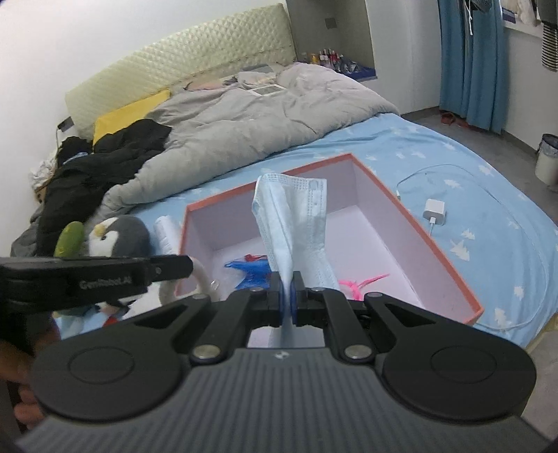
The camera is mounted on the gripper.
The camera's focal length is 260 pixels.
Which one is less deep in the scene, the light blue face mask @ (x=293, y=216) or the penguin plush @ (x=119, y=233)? light blue face mask
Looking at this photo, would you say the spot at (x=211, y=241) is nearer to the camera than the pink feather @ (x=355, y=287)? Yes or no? No.
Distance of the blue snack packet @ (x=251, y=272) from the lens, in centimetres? 38.8
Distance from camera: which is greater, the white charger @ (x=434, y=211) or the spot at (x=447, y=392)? white charger @ (x=434, y=211)
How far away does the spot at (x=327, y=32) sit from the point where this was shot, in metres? 1.632
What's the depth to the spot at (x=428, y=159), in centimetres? 55.6
